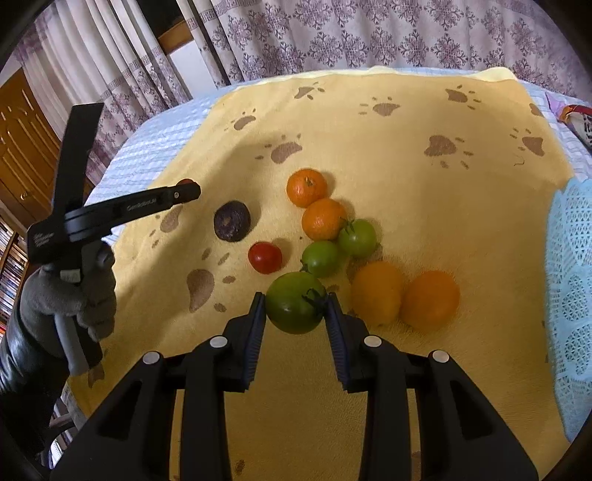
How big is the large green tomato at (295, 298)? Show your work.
Physical size ≈ 3.2 cm
Opposite edges: (295, 272), (295, 334)
Apparent size = 334 - 272 = 62 px
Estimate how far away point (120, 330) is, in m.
0.201
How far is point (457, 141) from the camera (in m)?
0.190
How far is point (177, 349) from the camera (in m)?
0.174
